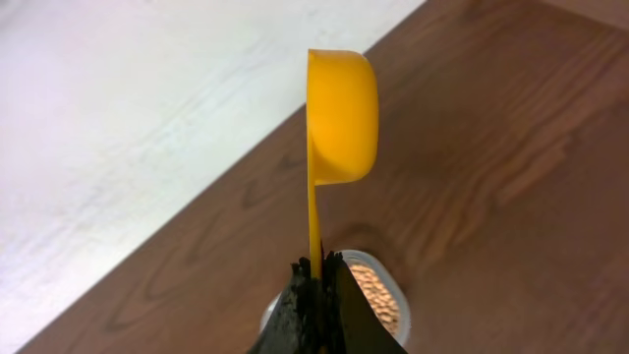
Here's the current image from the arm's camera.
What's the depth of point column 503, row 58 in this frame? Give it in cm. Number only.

46.8

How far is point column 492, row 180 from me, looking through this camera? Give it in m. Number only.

0.402

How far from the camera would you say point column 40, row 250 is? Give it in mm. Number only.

516

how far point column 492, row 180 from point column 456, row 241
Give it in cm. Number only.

9.2

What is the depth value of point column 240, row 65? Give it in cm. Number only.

48.4

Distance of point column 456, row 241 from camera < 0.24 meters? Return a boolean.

false

